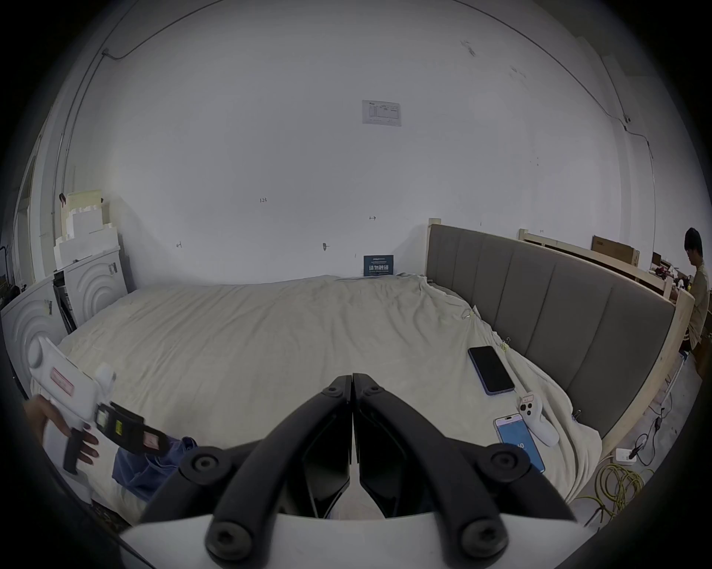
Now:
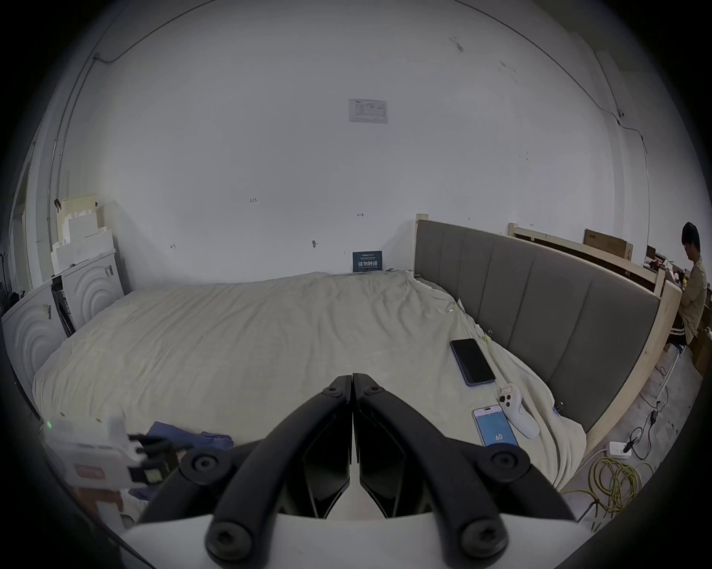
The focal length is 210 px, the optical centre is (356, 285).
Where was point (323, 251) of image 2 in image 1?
[334, 254]
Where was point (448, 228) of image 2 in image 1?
[464, 233]
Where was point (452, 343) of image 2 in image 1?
[470, 351]
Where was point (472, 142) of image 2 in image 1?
[484, 147]
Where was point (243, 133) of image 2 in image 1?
[254, 132]
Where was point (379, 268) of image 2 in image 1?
[390, 272]
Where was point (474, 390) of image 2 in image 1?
[494, 399]
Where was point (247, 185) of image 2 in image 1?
[257, 185]
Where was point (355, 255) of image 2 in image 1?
[366, 258]
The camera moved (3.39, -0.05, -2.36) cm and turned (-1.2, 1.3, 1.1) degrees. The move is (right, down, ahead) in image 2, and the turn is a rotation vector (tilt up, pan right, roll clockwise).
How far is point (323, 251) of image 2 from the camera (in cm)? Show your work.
In image 1: (334, 254)
Lens distortion: small
With the camera's turn undone = (334, 254) rotated by (1.2, -1.3, -1.1) degrees = (328, 250)
Parallax in x = 328 − 323 = 5 px, too small to triangulate
Estimated depth ≈ 120.2 cm
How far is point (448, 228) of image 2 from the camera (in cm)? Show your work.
In image 1: (464, 233)
Lens distortion: too large to triangulate
Estimated depth ≈ 78.3 cm
